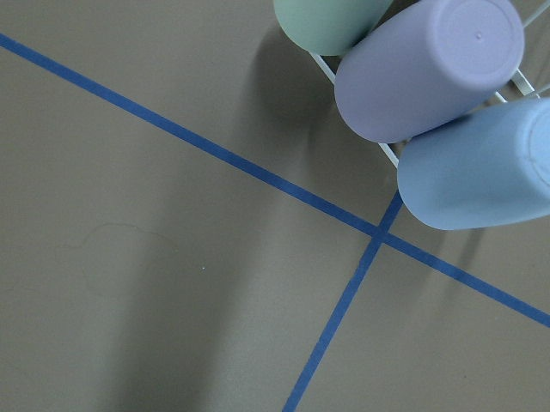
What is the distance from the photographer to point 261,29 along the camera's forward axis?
1.131ft

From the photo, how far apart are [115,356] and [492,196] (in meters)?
0.323

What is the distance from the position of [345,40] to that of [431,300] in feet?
0.749

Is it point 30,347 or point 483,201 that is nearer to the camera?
point 483,201

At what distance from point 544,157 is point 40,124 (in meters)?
0.373

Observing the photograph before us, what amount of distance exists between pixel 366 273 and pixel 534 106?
0.192 metres

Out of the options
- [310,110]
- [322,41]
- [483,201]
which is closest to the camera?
[483,201]

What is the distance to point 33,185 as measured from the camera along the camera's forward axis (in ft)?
1.141

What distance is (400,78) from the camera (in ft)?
0.698

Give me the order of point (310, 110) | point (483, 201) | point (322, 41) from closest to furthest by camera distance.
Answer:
point (483, 201), point (322, 41), point (310, 110)

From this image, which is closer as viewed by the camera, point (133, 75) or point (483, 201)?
point (483, 201)

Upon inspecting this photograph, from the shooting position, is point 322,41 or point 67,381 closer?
point 322,41

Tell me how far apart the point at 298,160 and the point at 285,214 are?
0.048m

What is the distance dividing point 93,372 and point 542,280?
1.321 feet

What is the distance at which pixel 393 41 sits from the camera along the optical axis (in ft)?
0.695

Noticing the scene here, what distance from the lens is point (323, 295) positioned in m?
0.347

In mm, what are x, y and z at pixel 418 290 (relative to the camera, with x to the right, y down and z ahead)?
(126, 75, 346)

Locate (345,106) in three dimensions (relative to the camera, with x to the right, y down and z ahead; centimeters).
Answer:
(4.8, -6.7, 27.3)

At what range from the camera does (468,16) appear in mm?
189

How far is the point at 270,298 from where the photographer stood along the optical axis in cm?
34.7

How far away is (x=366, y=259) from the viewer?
1.136 ft

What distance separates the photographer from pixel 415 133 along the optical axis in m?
0.256

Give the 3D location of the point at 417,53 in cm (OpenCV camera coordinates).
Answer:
(7.0, -7.5, 19.6)
